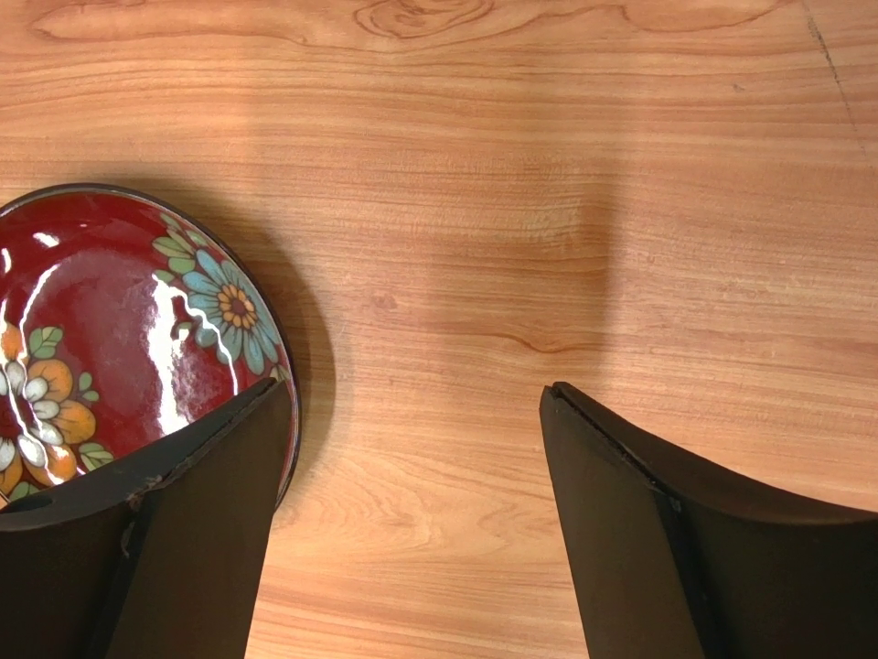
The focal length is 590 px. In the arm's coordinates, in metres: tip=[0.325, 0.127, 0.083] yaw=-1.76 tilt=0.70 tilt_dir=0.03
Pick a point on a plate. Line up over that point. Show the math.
Plate: at (110, 330)
Spot straight below the gripper: (448, 336)
Offset right in the image ~ -0.136 m
Offset up in the image ~ 0.001 m
Image right, in the arm's axes = (cos(yaw), sin(yaw)) = (cos(-1.76), sin(-1.76)) = (-0.188, -0.982)
Image up, in the arm's axes = (-sin(yaw), cos(yaw)) = (0.982, -0.188)
Move = offset right * image right + offset up * image up = -0.136 * (-0.188, -0.982) + 0.001 * (0.982, -0.188) = (0.027, 0.133) m
Goal = tip + move = (0.325, 0.127) + (0.027, 0.133) = (0.352, 0.260) m
Length of the move = sqrt(0.027**2 + 0.133**2) = 0.136 m
Already lined up (within 0.02 m)? 0.136 >= 0.02, so no
